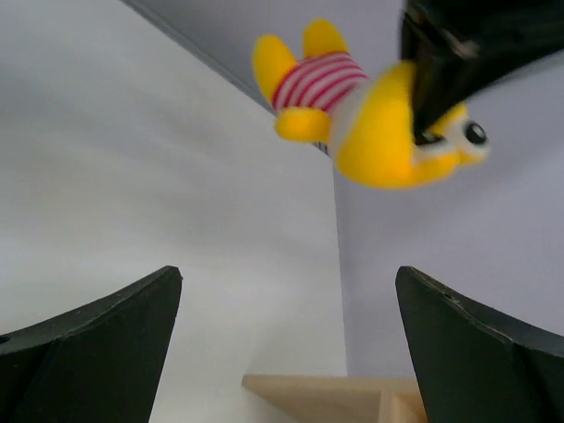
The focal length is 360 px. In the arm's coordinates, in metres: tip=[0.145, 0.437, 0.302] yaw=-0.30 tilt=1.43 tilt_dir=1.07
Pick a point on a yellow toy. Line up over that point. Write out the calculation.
Yellow toy: at (325, 99)
Where the gripper would land: (8, 336)
Error right in the image ≈ 0.077 m
Error up in the image ≈ 0.170 m
Image right, in the arm's axes = (cos(yaw), sin(yaw)) = (cos(-0.30), sin(-0.30)) = (0.955, -0.296)
Image up, in the arm's axes = (-sin(yaw), cos(yaw)) = (0.296, 0.955)
Move = error right · image right + error up · image up = 0.077 · (0.955, -0.296) + 0.170 · (0.296, 0.955) = (0.124, 0.140) m
Goal = tip + move = (0.145, 0.437) + (0.124, 0.140) = (0.269, 0.577) m
Distance to move = √(0.124² + 0.140²) = 0.187 m
Already lined up (within 0.02 m)? 0.187 ≥ 0.02, so no
